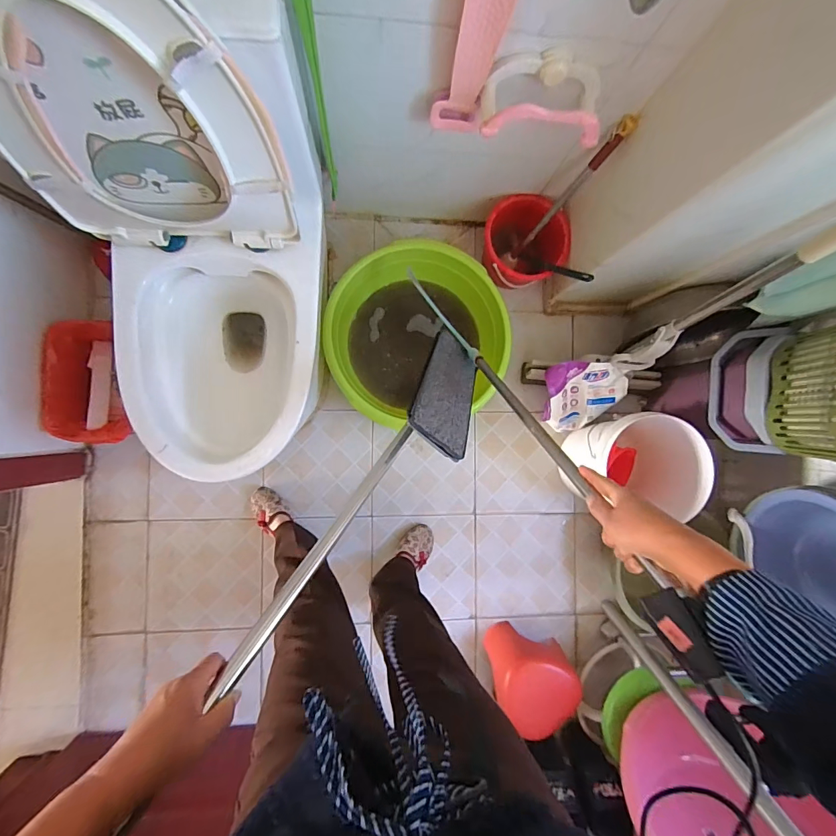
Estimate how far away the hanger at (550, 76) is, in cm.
73.5
